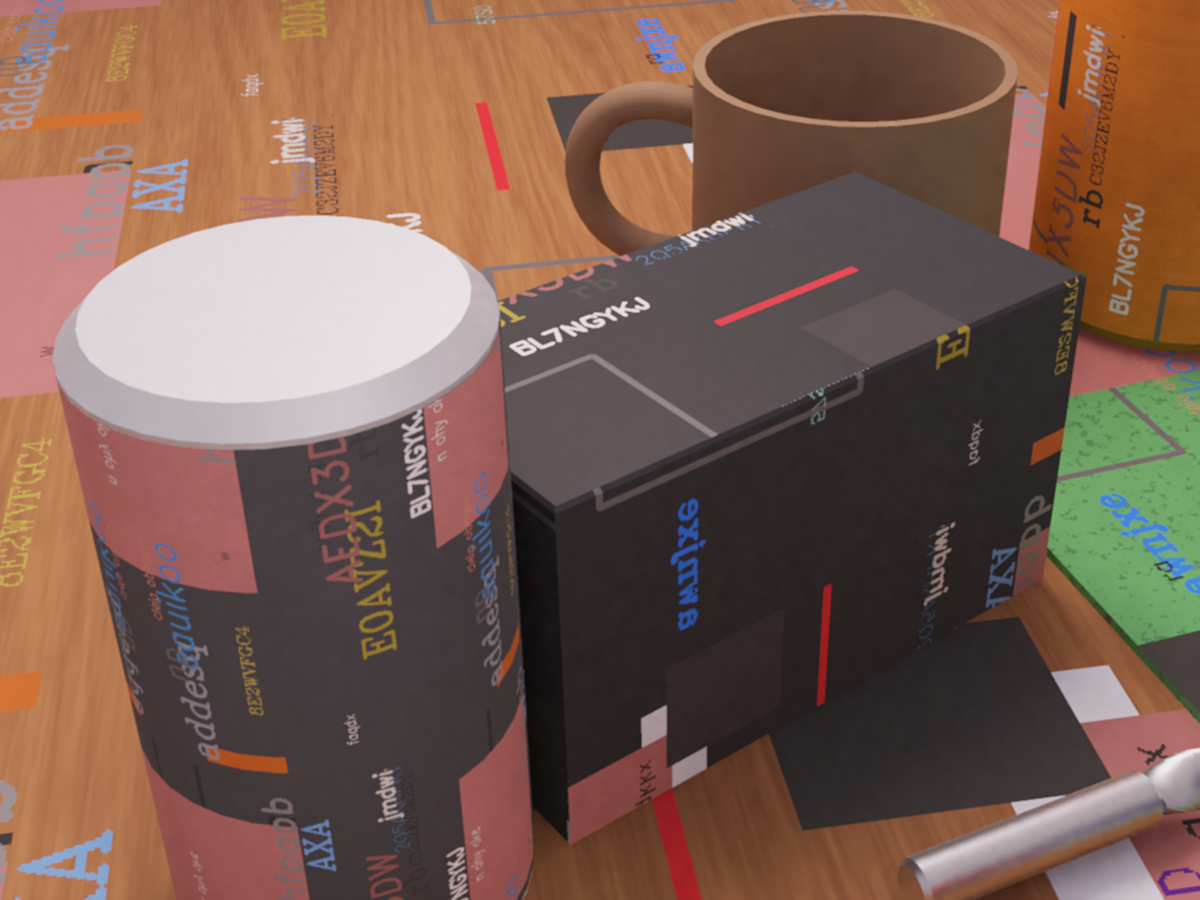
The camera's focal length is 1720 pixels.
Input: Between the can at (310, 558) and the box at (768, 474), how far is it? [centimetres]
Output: 10.2 cm.
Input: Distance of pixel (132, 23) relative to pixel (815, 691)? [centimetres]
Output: 50.1 cm.
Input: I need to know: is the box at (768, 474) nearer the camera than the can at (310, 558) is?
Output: No.
